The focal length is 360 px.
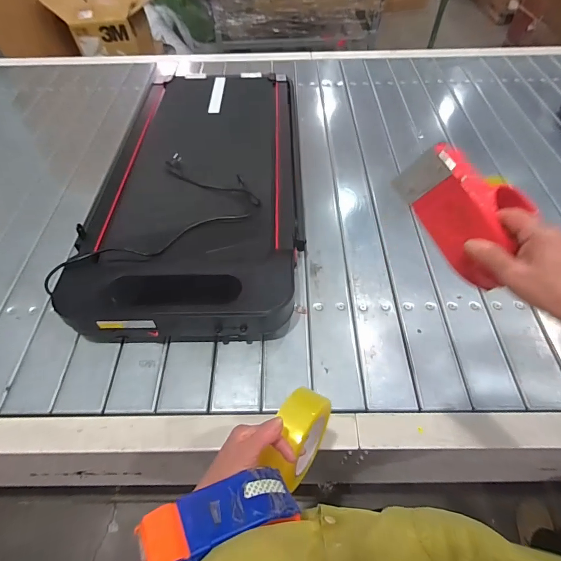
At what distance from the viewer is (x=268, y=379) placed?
2.349 ft

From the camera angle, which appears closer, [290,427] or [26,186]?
[290,427]

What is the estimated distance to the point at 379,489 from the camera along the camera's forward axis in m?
1.249

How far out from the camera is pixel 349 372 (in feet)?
2.360

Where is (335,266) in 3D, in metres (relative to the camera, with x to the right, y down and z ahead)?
(0.137, -0.036, 0.889)

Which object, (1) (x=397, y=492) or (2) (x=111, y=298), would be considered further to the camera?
(1) (x=397, y=492)

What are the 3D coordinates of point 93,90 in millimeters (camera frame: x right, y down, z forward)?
(-813, -829, 1551)

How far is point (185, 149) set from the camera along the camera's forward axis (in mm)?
1071

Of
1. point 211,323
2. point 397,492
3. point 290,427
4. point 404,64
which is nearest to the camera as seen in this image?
point 290,427

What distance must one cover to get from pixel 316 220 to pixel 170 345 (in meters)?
0.503

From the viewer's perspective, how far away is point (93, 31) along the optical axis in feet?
7.097

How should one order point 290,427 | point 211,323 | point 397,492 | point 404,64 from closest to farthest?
point 290,427, point 211,323, point 397,492, point 404,64

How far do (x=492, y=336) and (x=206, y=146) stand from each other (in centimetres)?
94.1

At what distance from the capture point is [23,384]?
2.386 feet

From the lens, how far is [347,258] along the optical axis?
90.4 cm

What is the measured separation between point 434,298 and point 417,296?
0.120 ft

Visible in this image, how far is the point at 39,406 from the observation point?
695 millimetres

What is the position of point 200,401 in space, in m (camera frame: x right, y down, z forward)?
(-0.155, 0.234, 0.687)

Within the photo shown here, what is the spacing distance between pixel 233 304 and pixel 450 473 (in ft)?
2.339

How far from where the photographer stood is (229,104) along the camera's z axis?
4.144 ft

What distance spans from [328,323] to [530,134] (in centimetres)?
108.4

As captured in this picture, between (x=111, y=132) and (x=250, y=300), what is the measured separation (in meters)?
1.058

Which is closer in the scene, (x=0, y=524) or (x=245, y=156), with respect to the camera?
(x=245, y=156)
